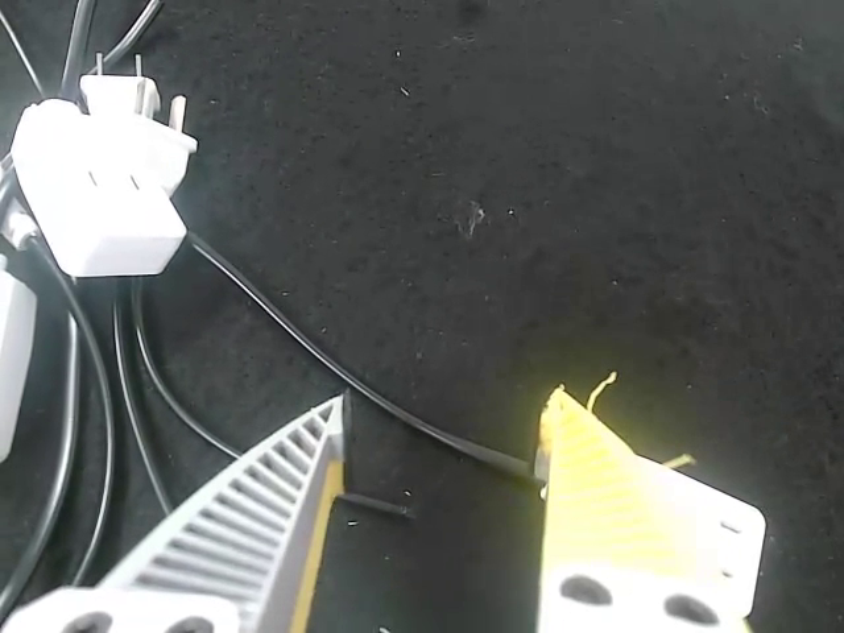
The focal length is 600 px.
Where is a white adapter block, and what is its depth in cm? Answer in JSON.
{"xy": [107, 216], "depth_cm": 16.1}
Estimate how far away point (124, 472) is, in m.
0.17
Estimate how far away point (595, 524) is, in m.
0.10
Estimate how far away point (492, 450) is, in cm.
18.4
